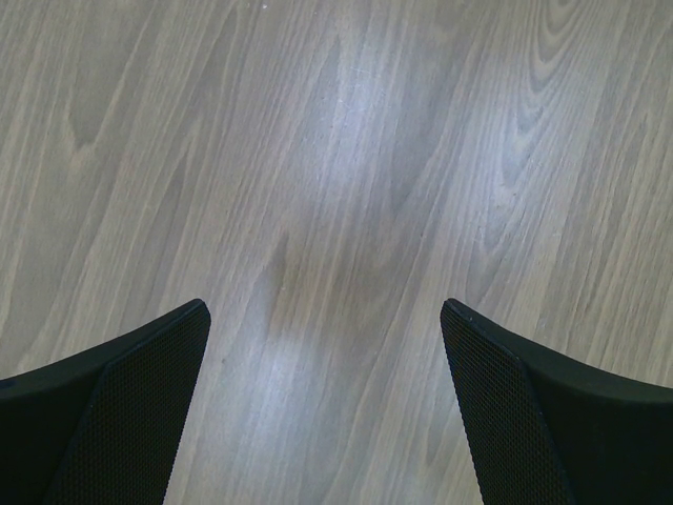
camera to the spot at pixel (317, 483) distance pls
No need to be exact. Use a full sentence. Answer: From the viewpoint of this photo, the spot at pixel (317, 483) is 11 inches away.
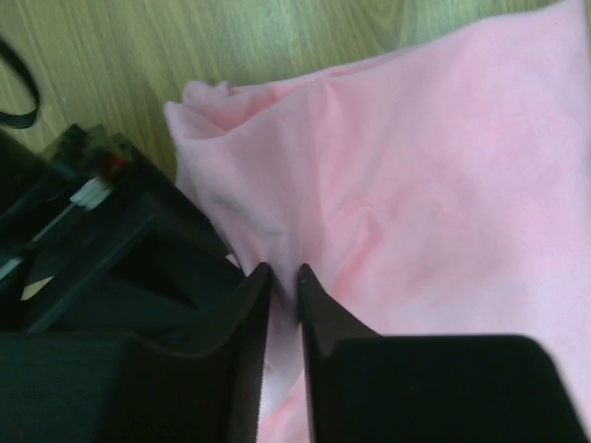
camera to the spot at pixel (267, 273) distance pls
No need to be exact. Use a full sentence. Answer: From the viewpoint of this photo, the spot at pixel (267, 273) is 5 inches away.
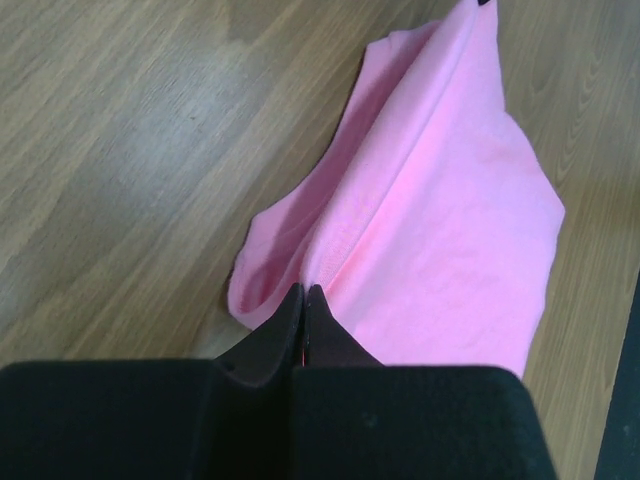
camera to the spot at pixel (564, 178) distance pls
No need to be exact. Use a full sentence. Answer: From the viewpoint of this photo, the spot at pixel (564, 178) is 14 inches away.
